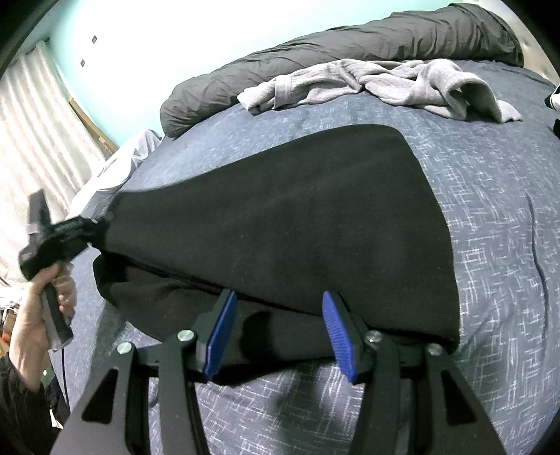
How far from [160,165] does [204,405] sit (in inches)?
31.92

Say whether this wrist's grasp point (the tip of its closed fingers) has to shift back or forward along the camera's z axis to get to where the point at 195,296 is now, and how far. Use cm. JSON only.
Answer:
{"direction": "forward", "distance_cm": 4.9}

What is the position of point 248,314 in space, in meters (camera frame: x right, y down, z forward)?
(-0.022, 0.052, 0.146)

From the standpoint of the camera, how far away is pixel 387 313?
0.334ft

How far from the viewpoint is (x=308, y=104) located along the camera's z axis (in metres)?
0.444

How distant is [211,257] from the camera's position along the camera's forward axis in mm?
167

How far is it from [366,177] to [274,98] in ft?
1.509

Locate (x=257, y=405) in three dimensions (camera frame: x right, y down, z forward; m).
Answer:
(-0.016, 0.116, 0.119)

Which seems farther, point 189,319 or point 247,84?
point 247,84

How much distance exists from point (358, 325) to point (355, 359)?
0.067 feet

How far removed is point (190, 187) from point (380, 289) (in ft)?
0.704

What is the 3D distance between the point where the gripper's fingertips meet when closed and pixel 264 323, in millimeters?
25

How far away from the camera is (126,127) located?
48.11 inches

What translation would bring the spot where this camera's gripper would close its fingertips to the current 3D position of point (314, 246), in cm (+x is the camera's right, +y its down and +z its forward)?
(2.2, -3.2, 1.3)

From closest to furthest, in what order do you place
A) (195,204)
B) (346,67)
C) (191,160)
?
(195,204) < (346,67) < (191,160)

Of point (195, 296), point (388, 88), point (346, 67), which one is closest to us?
point (195, 296)

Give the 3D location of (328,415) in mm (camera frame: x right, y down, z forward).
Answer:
(30, 109, 98)

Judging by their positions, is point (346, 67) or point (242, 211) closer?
point (242, 211)

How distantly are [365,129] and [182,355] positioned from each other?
0.746 ft

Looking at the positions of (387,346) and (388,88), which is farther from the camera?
(388,88)

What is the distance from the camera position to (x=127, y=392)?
4.1cm

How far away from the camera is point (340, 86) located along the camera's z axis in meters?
0.415

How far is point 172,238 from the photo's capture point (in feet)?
0.641

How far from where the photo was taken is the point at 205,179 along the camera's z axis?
0.223 metres

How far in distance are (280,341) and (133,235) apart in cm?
21.3

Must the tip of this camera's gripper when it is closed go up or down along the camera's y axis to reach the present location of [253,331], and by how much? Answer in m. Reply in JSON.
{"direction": "down", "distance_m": 0.026}

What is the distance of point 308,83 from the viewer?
41.7 centimetres
